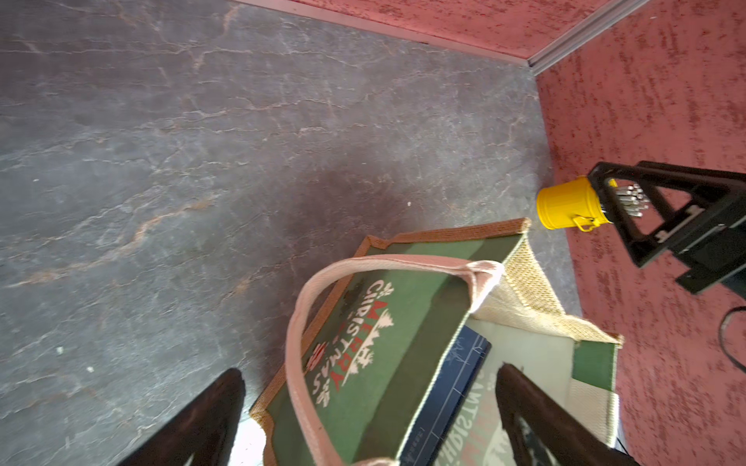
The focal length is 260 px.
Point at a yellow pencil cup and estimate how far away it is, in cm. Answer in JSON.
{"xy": [568, 206], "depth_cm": 53.9}
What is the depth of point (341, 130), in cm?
39.3
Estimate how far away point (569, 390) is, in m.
0.25
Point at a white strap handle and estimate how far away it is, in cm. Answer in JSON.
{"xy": [480, 274], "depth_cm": 16.5}
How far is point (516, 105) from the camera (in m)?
0.60
